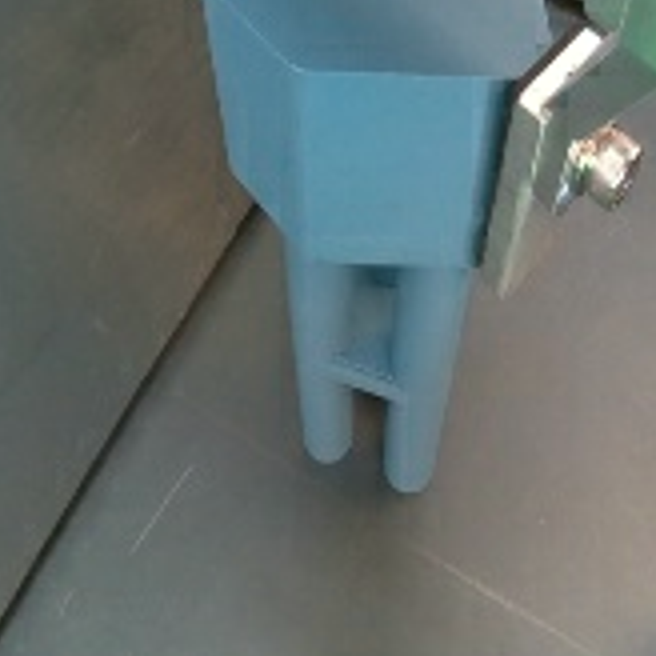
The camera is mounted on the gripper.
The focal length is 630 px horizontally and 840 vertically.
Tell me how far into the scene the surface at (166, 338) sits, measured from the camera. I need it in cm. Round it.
25 cm.
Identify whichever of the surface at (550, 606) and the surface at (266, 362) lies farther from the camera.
The surface at (266, 362).
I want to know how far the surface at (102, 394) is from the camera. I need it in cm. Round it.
23 cm.
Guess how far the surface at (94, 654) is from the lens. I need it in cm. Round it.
21 cm.
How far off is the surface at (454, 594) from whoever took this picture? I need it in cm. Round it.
22 cm.
